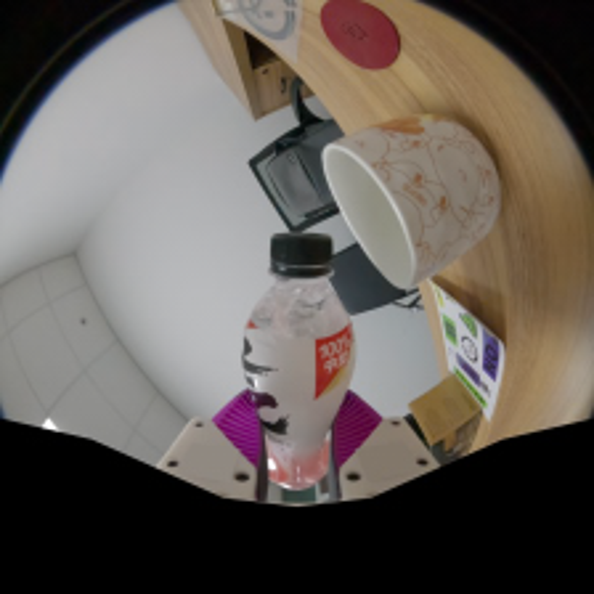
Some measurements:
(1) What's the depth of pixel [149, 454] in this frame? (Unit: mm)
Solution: 1165 millimeters
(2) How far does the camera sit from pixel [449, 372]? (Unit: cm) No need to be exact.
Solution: 33 centimeters
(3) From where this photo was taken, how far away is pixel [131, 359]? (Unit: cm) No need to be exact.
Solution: 160 centimeters
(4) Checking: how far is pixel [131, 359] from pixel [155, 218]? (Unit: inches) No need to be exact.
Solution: 49 inches
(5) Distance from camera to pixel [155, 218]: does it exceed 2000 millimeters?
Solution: nope
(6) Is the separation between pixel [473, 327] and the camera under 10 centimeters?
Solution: nope
